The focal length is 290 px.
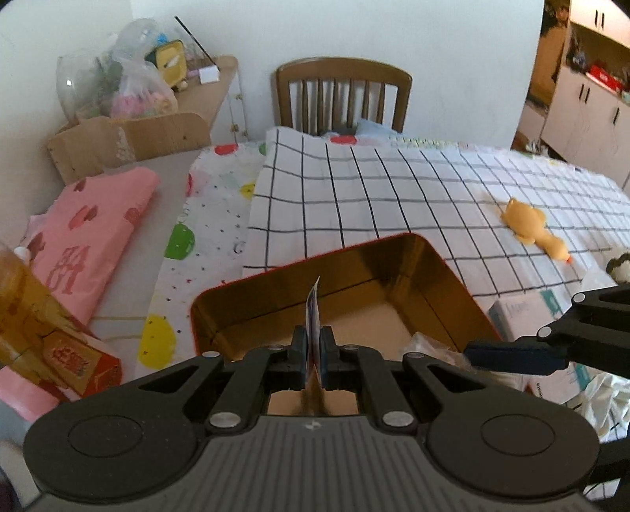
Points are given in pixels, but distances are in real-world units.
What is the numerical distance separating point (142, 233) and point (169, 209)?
0.049m

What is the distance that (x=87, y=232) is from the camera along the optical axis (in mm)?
300

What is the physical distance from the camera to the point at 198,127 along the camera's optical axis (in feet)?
1.438

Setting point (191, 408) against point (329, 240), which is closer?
point (191, 408)

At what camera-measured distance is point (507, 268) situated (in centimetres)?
28.1

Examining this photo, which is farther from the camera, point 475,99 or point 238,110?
point 475,99

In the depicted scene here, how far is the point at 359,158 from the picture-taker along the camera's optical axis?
40.9 cm

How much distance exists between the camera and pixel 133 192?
33.2cm

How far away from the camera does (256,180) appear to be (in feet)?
1.239

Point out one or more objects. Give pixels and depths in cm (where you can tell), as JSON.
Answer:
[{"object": "empty tin", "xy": [417, 256], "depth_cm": 23.3}, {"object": "worktop", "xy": [394, 189], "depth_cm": 36.3}, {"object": "thin packet", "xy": [313, 311]}]

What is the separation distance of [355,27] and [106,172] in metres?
0.911

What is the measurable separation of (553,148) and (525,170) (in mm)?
2443

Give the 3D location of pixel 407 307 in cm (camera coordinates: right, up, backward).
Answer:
(8.5, -4.0, -25.2)

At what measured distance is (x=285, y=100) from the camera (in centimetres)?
92.1

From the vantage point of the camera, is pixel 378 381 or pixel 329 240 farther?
pixel 329 240

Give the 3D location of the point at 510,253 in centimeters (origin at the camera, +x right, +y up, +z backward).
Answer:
(23.7, 1.0, -29.5)

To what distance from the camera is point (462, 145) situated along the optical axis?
1.509ft

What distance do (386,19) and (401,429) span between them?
115.9 cm
